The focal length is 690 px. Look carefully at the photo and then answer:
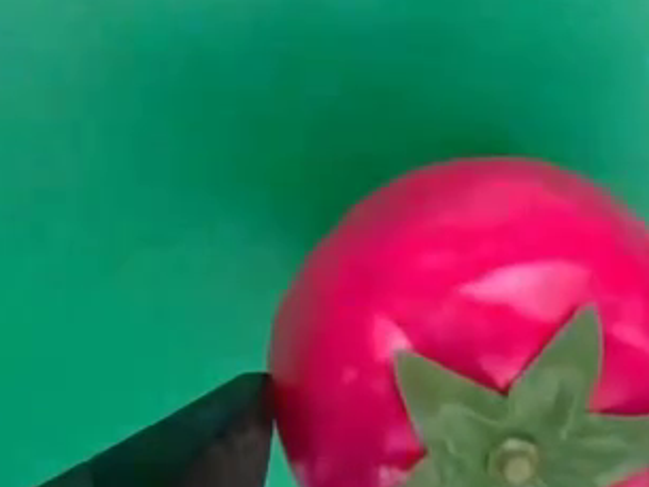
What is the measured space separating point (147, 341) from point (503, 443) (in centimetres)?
9.7

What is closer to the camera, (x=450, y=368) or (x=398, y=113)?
(x=450, y=368)

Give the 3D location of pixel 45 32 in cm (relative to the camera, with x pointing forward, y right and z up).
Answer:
(13.6, -4.9, 3.7)

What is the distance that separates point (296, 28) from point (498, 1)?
3.6 centimetres

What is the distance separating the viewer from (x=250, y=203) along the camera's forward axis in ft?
0.474

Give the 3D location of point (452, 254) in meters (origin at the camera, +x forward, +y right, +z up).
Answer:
(0.092, 0.017, -0.001)

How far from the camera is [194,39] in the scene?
13.3 centimetres

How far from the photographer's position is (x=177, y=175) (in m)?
0.144

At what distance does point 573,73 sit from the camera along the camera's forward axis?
12.6cm

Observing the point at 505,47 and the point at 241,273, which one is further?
the point at 241,273

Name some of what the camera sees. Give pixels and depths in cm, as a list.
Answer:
- red tomato (484, 341): 8.8 cm

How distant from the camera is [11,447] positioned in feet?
0.586

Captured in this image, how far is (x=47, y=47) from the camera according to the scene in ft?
0.450

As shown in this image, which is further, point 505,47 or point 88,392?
point 88,392

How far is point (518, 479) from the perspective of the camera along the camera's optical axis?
85 mm

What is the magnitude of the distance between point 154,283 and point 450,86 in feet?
0.246

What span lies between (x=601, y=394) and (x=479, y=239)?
2.7 centimetres

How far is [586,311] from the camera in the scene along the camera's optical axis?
8.7 cm
